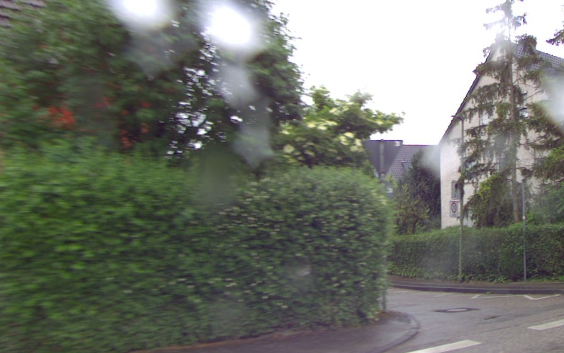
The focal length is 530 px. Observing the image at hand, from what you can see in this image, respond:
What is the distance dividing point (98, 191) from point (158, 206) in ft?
2.08

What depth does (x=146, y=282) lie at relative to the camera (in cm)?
606

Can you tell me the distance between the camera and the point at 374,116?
35.5 feet

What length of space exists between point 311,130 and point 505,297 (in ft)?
22.5

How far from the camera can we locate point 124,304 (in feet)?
19.4

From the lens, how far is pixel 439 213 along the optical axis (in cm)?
3202

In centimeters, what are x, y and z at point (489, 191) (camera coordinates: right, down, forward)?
(822, 52, 2040)

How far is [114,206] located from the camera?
5819mm

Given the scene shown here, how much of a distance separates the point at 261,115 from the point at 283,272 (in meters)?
2.01

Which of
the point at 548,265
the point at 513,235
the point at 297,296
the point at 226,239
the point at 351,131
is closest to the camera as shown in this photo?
the point at 226,239

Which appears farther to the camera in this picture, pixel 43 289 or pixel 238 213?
pixel 238 213

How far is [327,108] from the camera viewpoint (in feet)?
35.6

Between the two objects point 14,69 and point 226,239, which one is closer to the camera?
point 226,239

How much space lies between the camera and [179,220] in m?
6.17

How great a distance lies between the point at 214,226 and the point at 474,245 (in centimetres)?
1452

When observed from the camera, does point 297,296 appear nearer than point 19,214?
No

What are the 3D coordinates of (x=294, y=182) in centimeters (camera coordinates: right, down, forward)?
(19, 8, 734)

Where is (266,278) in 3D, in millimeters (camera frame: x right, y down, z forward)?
(-194, 1274, 6932)

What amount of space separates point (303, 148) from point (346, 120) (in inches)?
57.7

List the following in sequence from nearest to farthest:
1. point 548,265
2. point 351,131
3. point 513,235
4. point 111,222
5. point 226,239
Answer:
1. point 111,222
2. point 226,239
3. point 351,131
4. point 548,265
5. point 513,235

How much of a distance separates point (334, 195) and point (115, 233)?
306 centimetres

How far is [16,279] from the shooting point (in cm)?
549

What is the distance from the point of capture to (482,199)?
20675 mm
